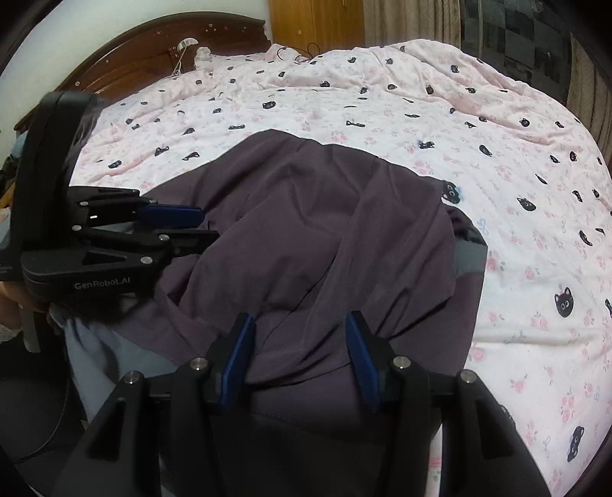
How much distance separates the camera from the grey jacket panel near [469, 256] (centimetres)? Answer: 12.6 cm
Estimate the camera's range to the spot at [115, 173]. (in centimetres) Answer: 32.6 cm
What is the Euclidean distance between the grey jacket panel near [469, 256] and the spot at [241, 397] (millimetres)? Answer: 158 mm
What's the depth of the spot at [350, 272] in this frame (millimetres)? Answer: 119 mm
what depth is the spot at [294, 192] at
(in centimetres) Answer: 14.8 cm
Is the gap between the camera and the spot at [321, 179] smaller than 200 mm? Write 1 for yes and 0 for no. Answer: 1
